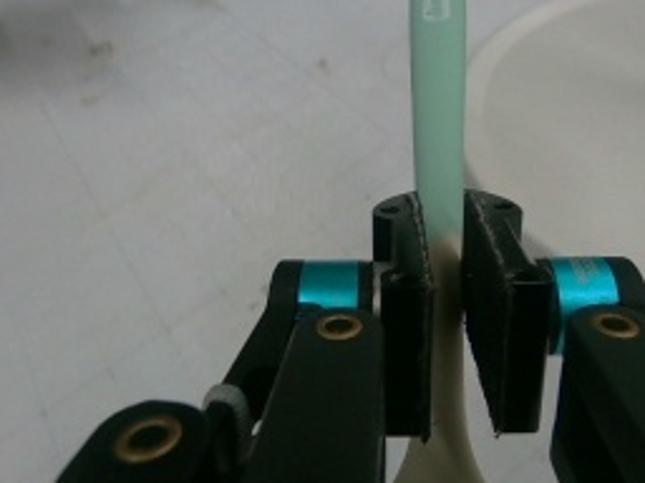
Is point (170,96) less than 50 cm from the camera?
yes
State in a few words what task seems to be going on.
gripping and holding a utensil
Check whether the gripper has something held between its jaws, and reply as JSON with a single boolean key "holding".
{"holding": true}
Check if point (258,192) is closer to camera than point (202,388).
no
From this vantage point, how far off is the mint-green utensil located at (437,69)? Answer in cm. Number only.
9.1
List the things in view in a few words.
black gripper, green and beige utensil, pale round object, whitish surface
